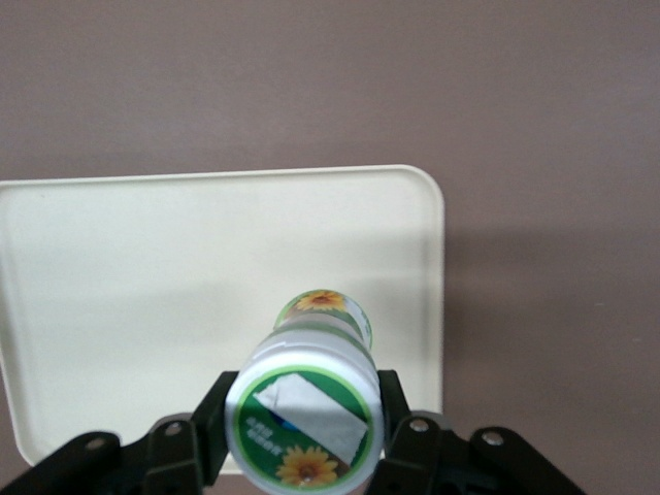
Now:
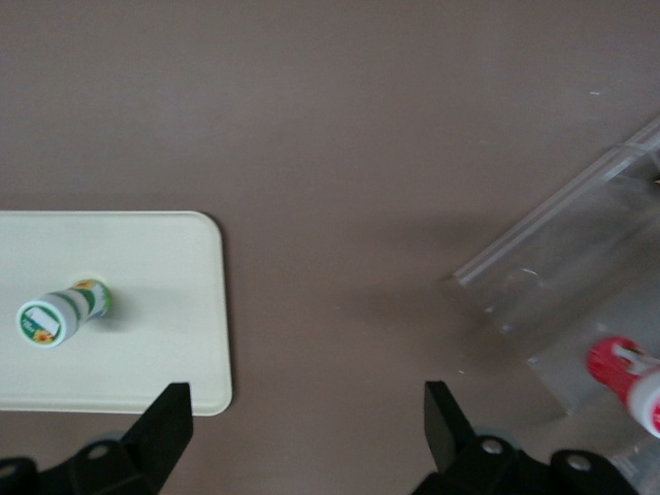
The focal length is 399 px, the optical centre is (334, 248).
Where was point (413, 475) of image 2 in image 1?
out of view
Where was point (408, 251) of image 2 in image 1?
out of view
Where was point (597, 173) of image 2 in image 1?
out of view
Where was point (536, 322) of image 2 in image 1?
out of view
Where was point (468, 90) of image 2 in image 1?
out of view
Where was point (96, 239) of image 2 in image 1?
[246, 216]
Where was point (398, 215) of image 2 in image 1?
out of view
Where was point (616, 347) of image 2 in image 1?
out of view
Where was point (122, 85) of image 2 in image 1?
out of view
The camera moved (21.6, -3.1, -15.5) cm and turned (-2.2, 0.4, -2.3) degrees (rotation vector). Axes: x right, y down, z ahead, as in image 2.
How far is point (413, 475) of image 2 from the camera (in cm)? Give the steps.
In image 1: out of view, so can't triangulate
Depth ≈ 52.9 cm
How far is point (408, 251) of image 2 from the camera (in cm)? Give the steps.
In image 1: out of view, so can't triangulate
Depth ≈ 46.4 cm
